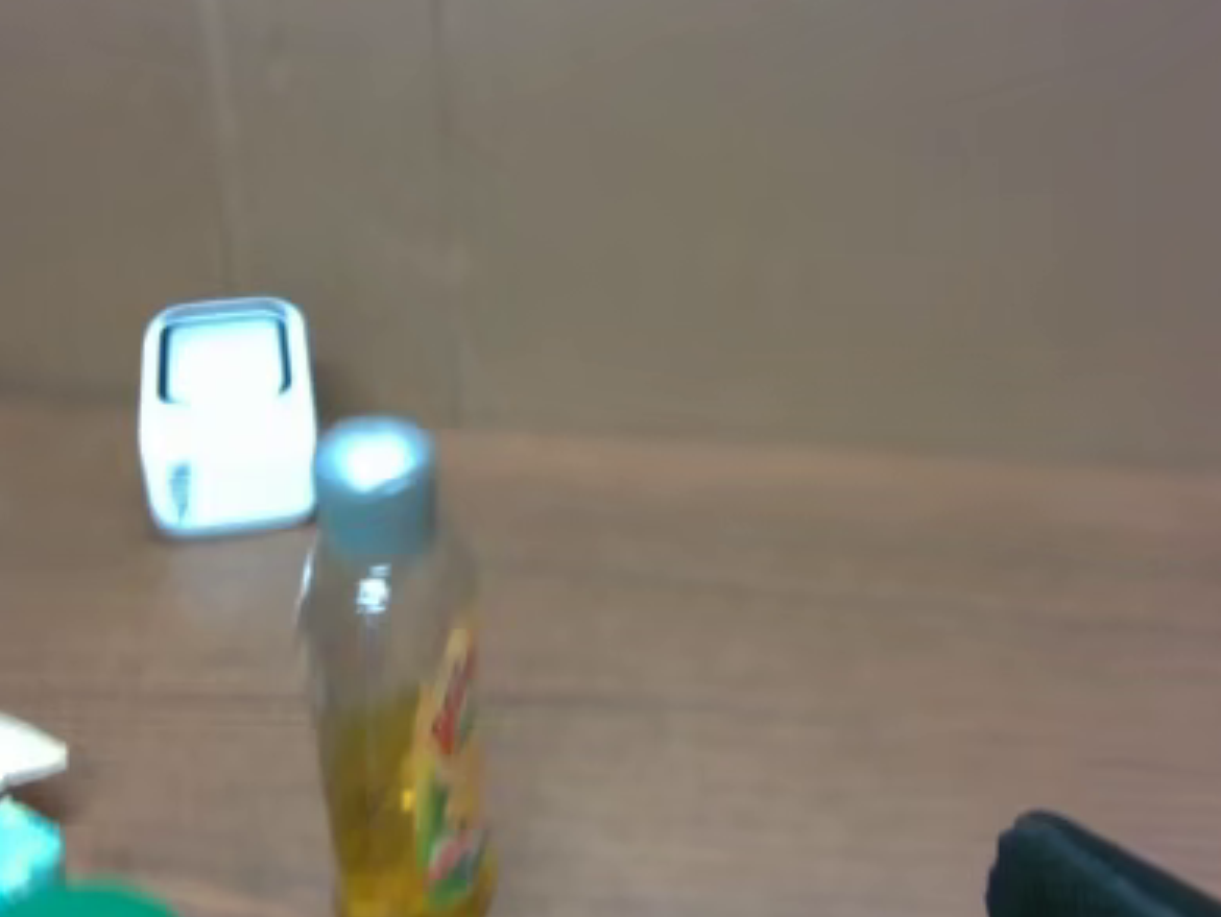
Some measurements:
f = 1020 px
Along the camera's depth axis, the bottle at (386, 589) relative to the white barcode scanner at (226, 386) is closer.
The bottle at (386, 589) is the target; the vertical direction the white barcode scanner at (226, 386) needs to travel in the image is down.
